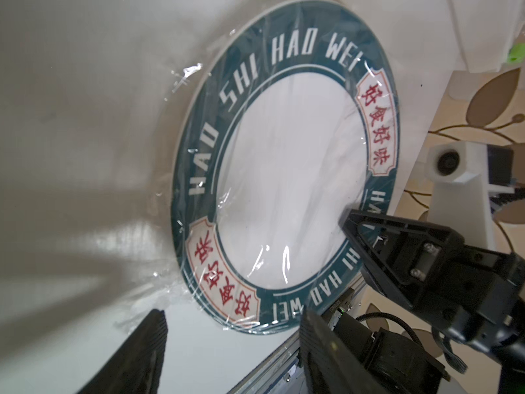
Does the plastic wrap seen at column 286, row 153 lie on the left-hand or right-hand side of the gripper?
Right
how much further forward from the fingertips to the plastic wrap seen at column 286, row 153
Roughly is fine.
3 in
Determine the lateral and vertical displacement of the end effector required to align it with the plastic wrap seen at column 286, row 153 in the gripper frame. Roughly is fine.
Right: 1 in; up: 2 in
